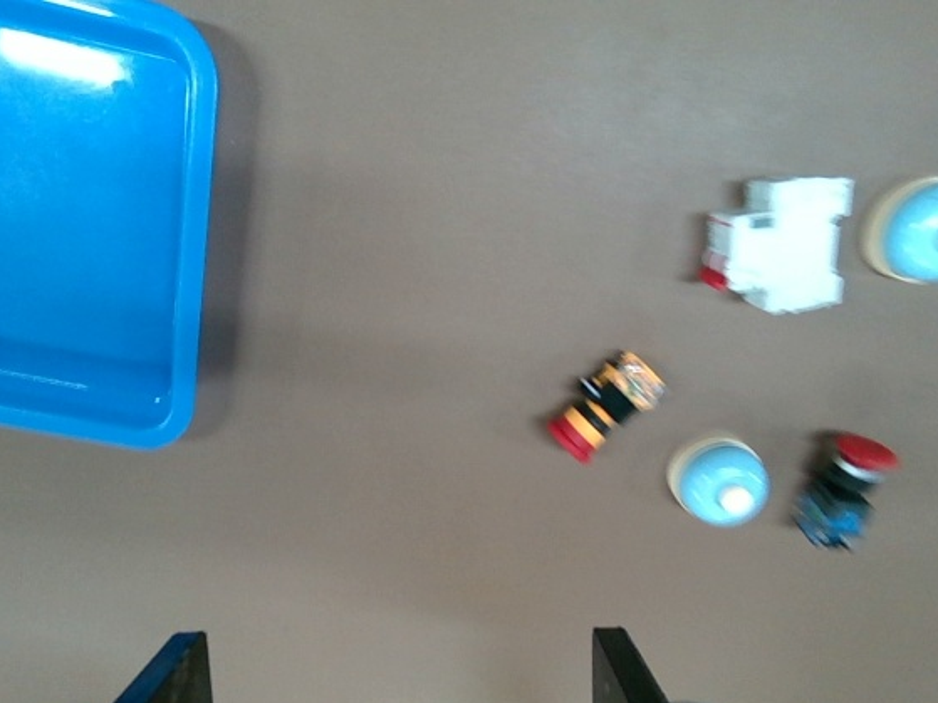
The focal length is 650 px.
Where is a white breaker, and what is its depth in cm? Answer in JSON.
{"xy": [779, 247], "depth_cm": 38.2}
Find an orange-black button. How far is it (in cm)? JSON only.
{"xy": [608, 405], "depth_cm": 42.4}
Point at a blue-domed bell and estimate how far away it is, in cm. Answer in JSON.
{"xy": [930, 229], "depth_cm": 37.9}
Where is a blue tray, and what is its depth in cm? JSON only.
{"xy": [156, 421], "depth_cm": 42.8}
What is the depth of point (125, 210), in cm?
40.1
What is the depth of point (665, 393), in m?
0.45
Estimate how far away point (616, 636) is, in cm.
14.0
